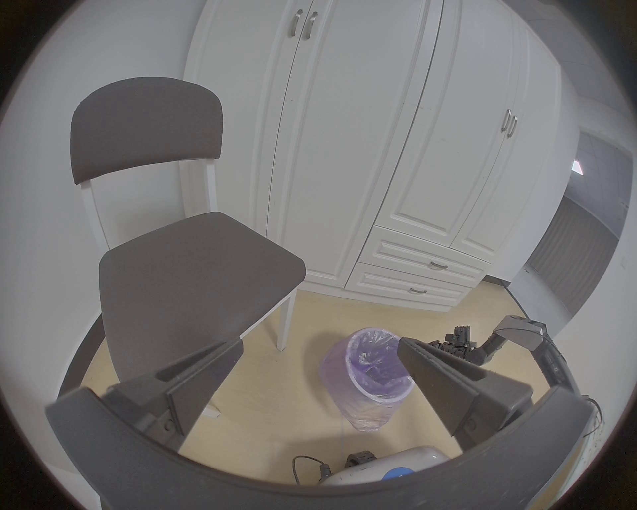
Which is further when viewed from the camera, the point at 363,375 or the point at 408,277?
the point at 408,277

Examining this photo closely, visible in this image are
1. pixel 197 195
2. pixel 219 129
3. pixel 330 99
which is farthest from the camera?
pixel 197 195

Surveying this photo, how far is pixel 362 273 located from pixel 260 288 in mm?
582

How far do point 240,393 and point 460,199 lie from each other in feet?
3.520

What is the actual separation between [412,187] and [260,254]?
55.0 centimetres

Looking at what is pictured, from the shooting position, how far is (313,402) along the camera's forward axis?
18.78 inches

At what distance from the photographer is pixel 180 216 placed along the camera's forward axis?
0.801 meters

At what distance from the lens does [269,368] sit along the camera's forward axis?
1.780 feet

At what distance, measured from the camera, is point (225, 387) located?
44.7 centimetres

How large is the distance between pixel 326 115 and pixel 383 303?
91.8cm

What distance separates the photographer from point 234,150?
1.627 feet

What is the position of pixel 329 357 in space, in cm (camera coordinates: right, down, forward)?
(3.5, 31.1, 48.0)

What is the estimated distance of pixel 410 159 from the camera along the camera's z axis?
484 mm

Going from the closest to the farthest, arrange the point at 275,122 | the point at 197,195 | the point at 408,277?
the point at 275,122 < the point at 197,195 < the point at 408,277

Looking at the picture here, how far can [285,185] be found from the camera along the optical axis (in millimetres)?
568

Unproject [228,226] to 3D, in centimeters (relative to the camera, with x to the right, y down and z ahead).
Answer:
(-23.9, -7.7, 42.3)

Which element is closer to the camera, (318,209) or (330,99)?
(330,99)

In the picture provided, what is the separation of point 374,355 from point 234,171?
2.621 feet

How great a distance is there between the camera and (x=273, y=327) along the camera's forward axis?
684 millimetres

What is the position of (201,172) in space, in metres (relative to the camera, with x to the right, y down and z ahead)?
(-0.441, -0.314, 0.537)

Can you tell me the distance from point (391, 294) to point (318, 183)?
671mm

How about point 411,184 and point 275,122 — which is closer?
point 275,122

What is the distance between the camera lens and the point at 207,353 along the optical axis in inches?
2.59
